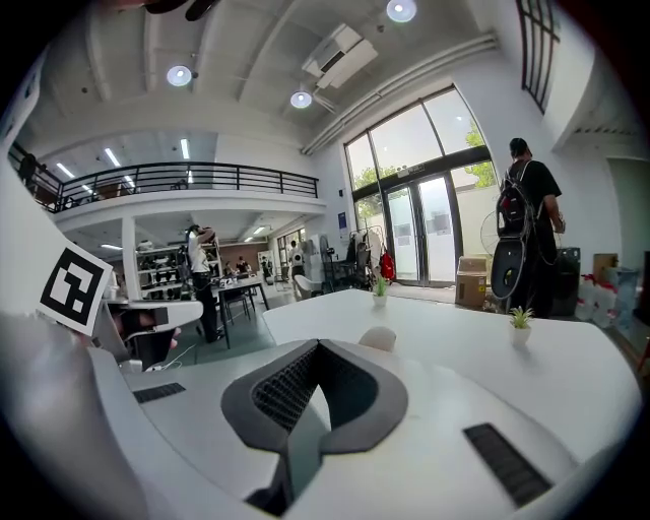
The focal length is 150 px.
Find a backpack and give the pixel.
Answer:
(523, 223)

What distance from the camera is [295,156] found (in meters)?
4.277

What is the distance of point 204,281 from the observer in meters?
1.571

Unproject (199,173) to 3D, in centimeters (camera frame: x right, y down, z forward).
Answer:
(-288.1, -211.2, 269.9)

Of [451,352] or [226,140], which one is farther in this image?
[226,140]

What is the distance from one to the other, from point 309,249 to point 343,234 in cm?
131.5

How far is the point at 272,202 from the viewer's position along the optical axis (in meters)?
3.564

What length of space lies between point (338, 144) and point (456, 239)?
3.963 metres

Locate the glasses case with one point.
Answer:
(378, 338)

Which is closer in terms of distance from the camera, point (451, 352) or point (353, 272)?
point (451, 352)

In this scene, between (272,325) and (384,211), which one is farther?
(384,211)

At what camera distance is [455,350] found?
0.908ft

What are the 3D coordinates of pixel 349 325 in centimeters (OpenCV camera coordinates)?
(9.6, 22.2, 52.0)

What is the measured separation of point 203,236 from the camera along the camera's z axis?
1.583 metres

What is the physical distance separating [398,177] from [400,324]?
12.170ft

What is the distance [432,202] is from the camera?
2685mm

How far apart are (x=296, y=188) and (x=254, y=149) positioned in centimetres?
165.0

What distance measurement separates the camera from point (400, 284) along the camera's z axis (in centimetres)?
339.3

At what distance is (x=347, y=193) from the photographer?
3.957 metres
